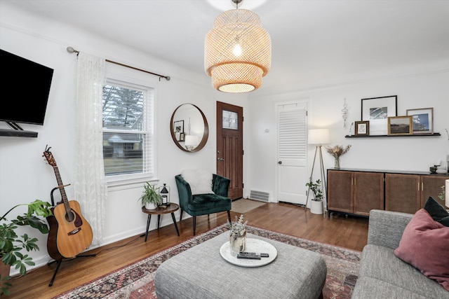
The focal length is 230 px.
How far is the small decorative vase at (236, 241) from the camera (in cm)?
172.7
